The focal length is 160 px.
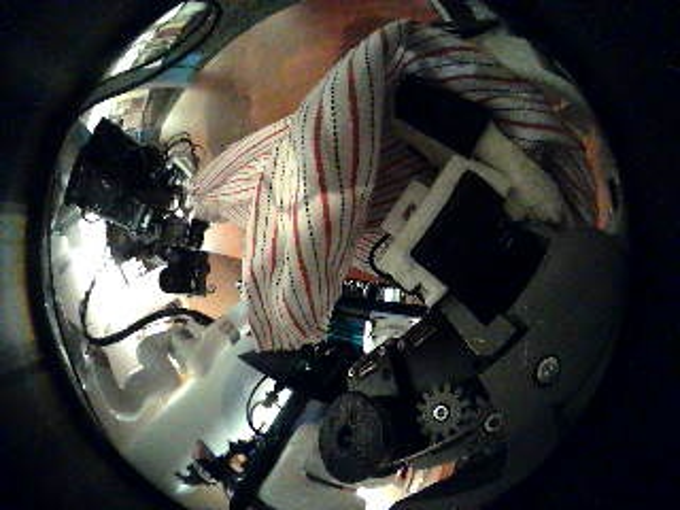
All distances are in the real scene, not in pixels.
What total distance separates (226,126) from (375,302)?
0.531m

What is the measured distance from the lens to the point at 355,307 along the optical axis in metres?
0.359

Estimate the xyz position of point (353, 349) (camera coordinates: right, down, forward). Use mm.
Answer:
(55, 287, 418)

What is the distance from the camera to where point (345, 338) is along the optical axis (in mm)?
412

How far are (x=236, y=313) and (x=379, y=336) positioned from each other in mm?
414

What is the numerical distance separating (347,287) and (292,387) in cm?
29.7

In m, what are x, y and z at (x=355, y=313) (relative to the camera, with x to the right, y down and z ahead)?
(0.049, 0.148, 0.361)

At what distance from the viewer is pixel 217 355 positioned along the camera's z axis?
334 mm

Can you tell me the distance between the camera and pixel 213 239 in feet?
1.321

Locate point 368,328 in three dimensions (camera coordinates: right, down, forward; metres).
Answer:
(0.080, 0.184, 0.353)

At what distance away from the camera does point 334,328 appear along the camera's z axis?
411mm

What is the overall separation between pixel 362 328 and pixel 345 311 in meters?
0.064

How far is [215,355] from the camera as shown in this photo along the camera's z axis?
32.9 centimetres

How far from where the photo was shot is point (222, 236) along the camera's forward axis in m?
0.377

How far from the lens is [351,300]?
37.9 cm

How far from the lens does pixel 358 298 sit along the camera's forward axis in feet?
1.254
